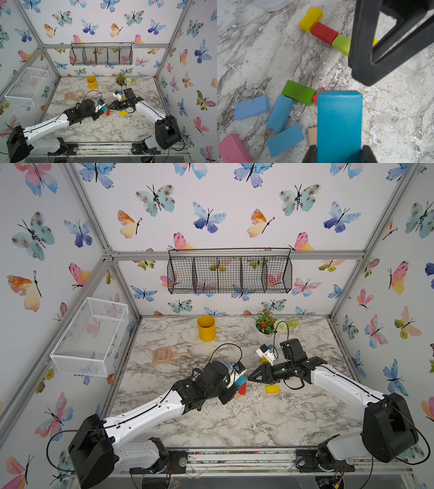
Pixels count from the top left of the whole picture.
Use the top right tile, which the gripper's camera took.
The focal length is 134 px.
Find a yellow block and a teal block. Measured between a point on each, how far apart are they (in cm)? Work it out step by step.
Yellow block: at (310, 19), depth ≈ 32.5 cm
Teal block: at (339, 135), depth ≈ 8.1 cm
Gap across the image ≈ 17.2 cm
Depth gap = 32.5 - 8.1 = 24.4 cm
Total distance = sqrt(gap across the image^2 + depth gap^2) = sqrt(17.2^2 + 24.4^2) = 29.9 cm
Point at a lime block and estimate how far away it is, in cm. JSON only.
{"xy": [342, 43], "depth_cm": 29.6}
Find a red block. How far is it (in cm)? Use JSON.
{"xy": [323, 33], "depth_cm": 30.8}
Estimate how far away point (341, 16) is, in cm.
34.3
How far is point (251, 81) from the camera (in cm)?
29.0
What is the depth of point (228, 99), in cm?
27.9
